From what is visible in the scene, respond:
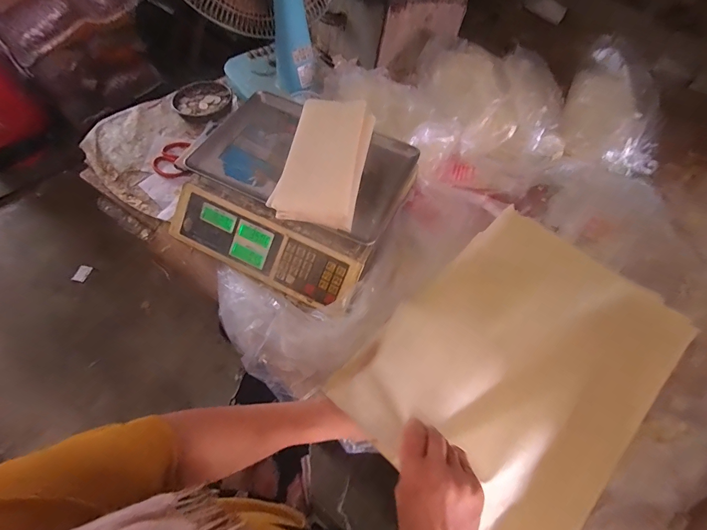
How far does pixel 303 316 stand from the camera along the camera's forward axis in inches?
20.22

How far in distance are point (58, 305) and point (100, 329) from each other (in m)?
0.192

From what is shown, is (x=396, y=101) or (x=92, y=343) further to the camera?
(x=92, y=343)

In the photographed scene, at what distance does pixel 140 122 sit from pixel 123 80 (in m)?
0.859

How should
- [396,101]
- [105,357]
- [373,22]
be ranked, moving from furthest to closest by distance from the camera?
[105,357], [373,22], [396,101]

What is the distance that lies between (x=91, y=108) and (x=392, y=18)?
1.245 m

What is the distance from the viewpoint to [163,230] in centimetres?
63.9

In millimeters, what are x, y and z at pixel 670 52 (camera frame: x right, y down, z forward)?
(856, -575, 912)

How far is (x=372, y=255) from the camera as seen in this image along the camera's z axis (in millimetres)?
541

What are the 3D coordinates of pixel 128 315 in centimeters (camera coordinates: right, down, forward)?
(-66.7, 15.0, 100.1)

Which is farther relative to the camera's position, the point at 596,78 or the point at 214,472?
the point at 596,78

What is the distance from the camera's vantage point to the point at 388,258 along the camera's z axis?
558 mm

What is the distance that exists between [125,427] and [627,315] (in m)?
0.663

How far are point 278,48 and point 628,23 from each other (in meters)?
1.020

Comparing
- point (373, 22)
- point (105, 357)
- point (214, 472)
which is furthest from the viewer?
point (105, 357)

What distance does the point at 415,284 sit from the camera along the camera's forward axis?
0.567 metres

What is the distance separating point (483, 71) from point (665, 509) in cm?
77.0

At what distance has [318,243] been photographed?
521mm

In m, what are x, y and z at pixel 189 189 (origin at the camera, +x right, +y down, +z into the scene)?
(-0.271, -0.125, 0.557)

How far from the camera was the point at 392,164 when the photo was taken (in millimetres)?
576

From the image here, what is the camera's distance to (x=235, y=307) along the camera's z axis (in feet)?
1.692

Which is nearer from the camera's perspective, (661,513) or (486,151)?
(661,513)

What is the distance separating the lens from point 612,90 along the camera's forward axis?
0.675 meters
